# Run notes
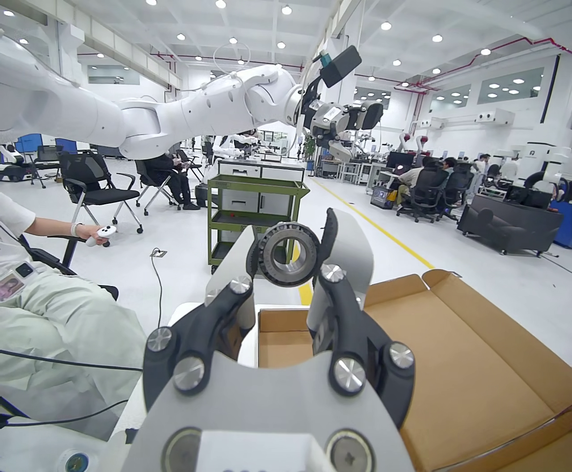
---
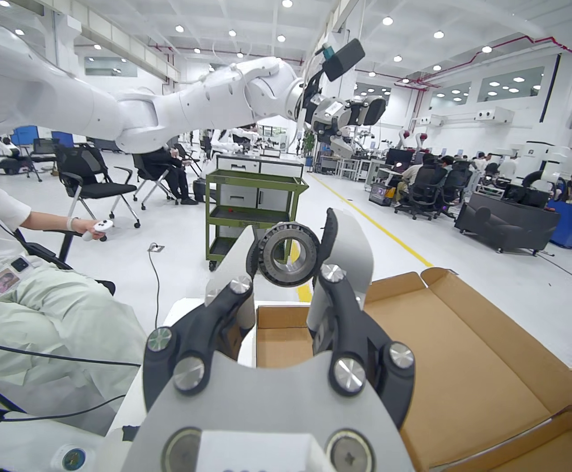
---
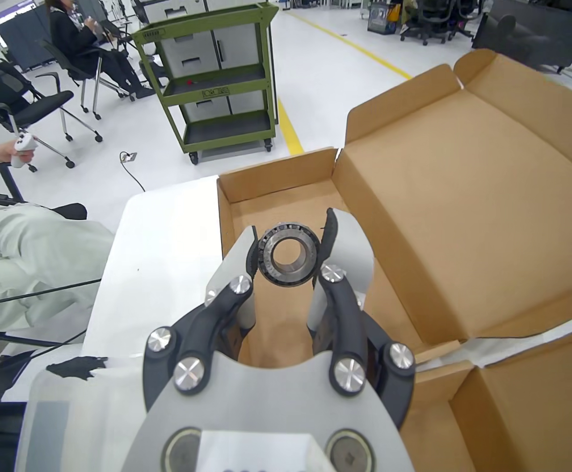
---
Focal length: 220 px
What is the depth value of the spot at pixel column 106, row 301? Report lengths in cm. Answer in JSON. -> {"estimate_cm": 32}
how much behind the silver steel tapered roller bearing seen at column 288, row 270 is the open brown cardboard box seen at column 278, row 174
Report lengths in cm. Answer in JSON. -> {"estimate_cm": 25}
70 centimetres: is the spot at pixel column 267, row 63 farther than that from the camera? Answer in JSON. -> {"estimate": true}
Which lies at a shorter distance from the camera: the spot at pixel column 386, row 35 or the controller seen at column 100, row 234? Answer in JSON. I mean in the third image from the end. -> {"estimate": "controller seen at column 100, row 234"}
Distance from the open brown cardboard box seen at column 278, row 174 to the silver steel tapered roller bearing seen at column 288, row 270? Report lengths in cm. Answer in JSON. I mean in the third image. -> {"estimate_cm": 28}
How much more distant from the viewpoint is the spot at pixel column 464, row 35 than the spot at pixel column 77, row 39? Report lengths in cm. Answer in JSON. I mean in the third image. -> {"estimate_cm": 119}
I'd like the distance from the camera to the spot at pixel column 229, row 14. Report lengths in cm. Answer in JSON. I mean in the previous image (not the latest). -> {"estimate_cm": 462}
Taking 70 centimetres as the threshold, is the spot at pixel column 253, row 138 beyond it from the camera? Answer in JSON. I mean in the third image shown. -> {"estimate": true}
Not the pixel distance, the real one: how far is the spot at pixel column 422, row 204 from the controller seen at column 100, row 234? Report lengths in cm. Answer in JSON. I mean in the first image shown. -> {"estimate_cm": 420}
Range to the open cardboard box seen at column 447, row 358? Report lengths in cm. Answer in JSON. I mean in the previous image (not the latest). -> {"estimate_cm": 35}
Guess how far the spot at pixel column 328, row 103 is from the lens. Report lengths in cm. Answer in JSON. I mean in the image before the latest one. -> {"estimate_cm": 40}
